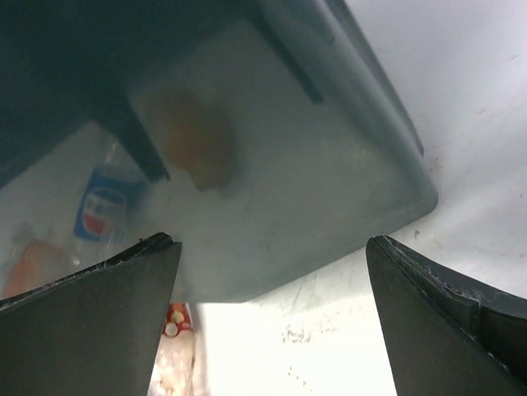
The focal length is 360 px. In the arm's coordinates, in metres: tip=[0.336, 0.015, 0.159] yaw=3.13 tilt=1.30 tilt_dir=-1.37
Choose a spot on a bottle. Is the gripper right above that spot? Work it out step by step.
Bottle: pixel (103, 235)
Spot straight below the gripper: (400, 281)
Offset right in the picture ≈ -0.094 m
Offset up in the picture ≈ 0.012 m
Picture right, in the arm's axes = (cos(yaw), sin(yaw)) = (cos(3.13), sin(3.13)) = (-1.000, 0.012)
Picture up, in the arm's axes = (-sin(yaw), cos(yaw)) = (-0.012, -1.000)
Move = offset right × picture right + offset up × picture up = -0.094 × (-1.000, 0.012) + 0.012 × (-0.012, -1.000) = (0.094, -0.013) m
Target = tip + move = (0.336, 0.015) + (0.094, -0.013) = (0.430, 0.002) m
Distance to move = √(0.094² + (-0.013)²) = 0.095 m
Lined up (within 0.02 m)? 0.095 ≥ 0.02, so no
